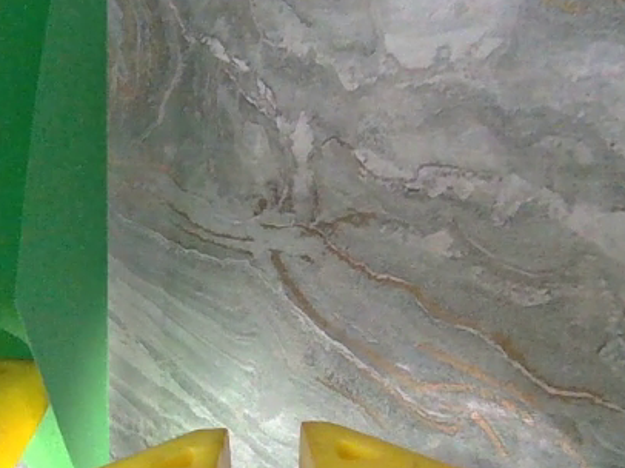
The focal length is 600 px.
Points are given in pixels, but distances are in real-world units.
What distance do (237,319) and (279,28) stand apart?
0.069m

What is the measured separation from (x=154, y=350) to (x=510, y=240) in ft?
0.376

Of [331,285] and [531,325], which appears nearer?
[531,325]

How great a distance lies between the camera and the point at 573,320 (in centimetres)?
9.6

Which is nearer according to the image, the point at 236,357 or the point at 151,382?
the point at 236,357

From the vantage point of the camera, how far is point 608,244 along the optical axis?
0.091 metres

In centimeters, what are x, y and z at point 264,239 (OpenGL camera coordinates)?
(-1.1, -0.1, -13.7)

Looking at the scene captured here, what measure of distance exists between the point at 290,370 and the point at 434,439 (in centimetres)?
3.7

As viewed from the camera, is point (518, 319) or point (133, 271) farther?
point (133, 271)

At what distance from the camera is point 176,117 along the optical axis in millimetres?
150

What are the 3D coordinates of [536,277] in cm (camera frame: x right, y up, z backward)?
(3.5, -0.7, -9.8)

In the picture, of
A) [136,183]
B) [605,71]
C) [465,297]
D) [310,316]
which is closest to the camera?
[605,71]

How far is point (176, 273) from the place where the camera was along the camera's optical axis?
16.2 centimetres

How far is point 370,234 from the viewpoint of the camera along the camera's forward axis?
11.8 centimetres

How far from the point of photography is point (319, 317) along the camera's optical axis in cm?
13.0

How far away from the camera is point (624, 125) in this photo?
86mm

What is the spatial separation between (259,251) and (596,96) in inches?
3.02

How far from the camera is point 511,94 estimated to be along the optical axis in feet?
0.314

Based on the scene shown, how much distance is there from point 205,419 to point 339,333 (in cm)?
6.0

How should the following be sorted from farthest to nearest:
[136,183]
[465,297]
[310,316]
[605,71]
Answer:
[136,183] > [310,316] > [465,297] > [605,71]

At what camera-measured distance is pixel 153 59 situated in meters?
0.152

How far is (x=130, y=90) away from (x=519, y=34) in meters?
0.107

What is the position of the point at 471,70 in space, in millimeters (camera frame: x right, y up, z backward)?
(25, 26, -99)
